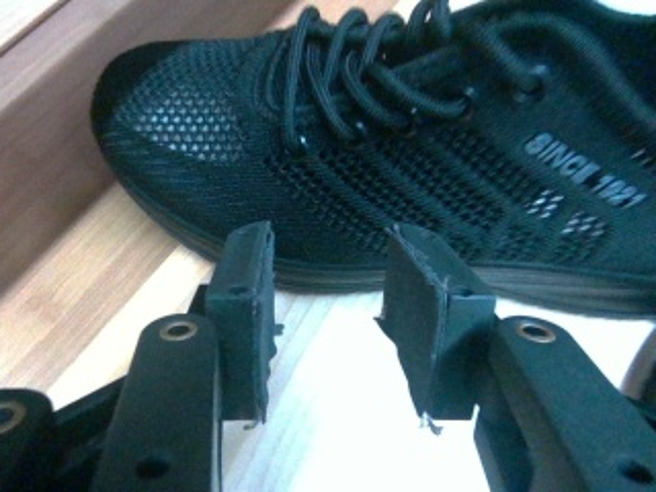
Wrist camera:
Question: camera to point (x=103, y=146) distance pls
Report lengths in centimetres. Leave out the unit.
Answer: 16.9

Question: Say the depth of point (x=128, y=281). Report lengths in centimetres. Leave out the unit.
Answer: 20.2

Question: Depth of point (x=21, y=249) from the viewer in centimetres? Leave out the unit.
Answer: 20.9

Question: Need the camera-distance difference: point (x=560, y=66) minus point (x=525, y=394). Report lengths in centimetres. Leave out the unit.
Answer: 9.0

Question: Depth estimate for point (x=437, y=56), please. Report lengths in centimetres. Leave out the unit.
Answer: 15.7

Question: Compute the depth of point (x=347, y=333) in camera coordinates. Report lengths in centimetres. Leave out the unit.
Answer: 19.8

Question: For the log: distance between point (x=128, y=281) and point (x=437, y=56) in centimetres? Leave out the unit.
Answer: 16.2

